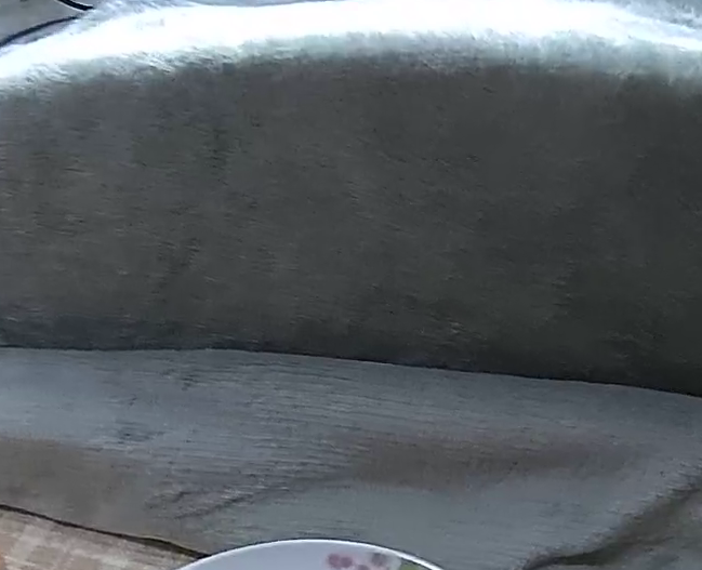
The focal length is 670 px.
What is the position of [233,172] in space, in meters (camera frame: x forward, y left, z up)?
(0.233, 0.040, 0.040)

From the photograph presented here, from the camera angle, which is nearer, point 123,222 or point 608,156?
point 608,156

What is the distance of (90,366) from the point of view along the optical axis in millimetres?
270

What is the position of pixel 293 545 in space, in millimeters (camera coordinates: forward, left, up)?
(233, 19, -95)

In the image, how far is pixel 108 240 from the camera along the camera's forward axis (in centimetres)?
25.7

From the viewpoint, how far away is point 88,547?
0.882 feet

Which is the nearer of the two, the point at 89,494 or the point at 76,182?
the point at 76,182

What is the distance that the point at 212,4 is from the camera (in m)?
0.267

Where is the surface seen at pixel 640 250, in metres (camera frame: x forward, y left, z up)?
(0.217, -0.102, 0.015)

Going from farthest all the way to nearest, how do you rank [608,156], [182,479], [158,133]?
1. [182,479]
2. [158,133]
3. [608,156]

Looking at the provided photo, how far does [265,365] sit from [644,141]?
16.4 cm

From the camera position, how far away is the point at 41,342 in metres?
0.300

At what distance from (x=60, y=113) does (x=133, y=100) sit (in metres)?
0.032

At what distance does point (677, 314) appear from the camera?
0.225m

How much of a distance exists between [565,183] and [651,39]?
0.060 m

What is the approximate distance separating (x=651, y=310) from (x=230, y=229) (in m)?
0.158

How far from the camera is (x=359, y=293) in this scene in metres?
0.250

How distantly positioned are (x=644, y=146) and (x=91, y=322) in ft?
0.781

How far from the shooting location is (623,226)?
21.4cm

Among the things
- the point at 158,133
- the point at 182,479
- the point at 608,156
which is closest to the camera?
the point at 608,156

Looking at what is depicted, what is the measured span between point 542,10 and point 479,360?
0.436 feet

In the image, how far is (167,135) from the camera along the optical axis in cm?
22.8

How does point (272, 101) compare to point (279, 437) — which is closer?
point (272, 101)
